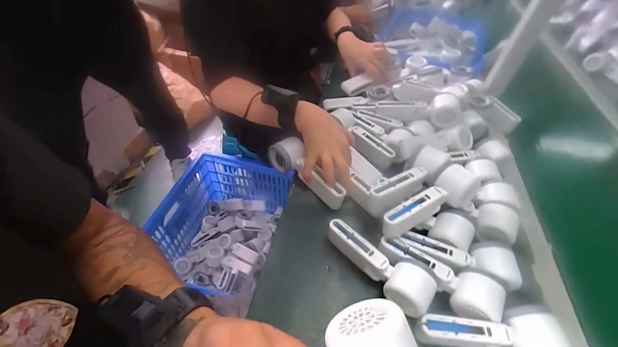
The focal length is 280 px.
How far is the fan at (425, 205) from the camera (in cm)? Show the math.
Edge pixels: (388, 238), (474, 174)
Real span ≈ 15.9 cm
Apparent span = sqrt((474 - 388)^2 + (238 - 174)^2) = 107 px
Distance = focal length * real span / apparent span = 280 * 15.9 / 107 = 41.6 cm
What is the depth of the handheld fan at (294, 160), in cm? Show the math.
Edge pixels: (271, 145), (344, 198)
Real span ≈ 16.3 cm
Apparent span = sqrt((344 - 271)^2 + (198 - 145)^2) = 90 px
Distance = focal length * real span / apparent span = 280 * 16.3 / 90 = 50.7 cm
